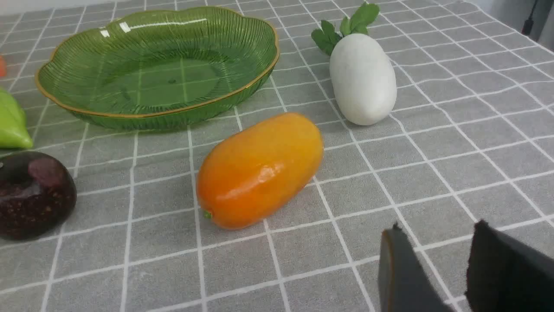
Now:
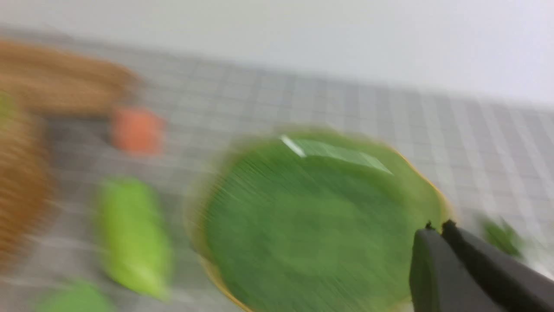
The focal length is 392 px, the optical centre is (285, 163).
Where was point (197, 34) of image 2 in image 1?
out of view
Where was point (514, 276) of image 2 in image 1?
on the gripper
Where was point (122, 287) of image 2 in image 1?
out of view
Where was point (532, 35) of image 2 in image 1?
out of view
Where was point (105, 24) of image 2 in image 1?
out of view
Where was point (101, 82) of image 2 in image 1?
out of view
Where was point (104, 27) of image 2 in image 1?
out of view
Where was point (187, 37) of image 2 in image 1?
out of view
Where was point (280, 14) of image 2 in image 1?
out of view
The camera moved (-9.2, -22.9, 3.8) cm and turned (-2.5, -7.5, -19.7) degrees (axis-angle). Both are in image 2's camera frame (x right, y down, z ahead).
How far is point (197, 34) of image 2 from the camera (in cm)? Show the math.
Same point in image 1: out of view, so can't triangulate
Estimated depth ~ 58.6 cm
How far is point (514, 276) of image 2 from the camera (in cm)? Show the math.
Same point in image 1: it moves with the camera, so can't triangulate
Estimated depth ~ 8.2 cm
